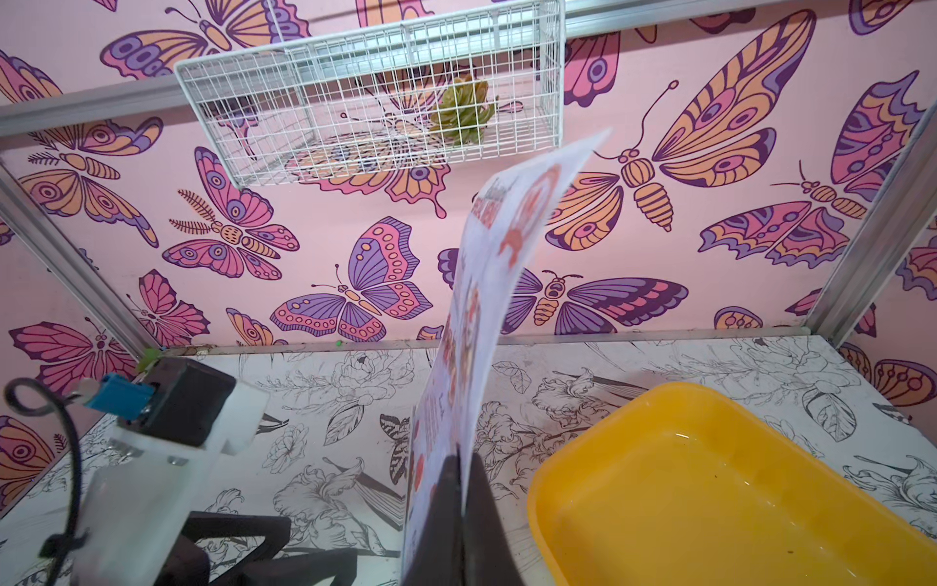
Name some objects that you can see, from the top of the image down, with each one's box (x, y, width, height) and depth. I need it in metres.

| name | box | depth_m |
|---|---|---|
| green artificial succulent | [430, 74, 66, 72] | 0.271 |
| yellow plastic tray | [528, 383, 409, 203] | 0.349 |

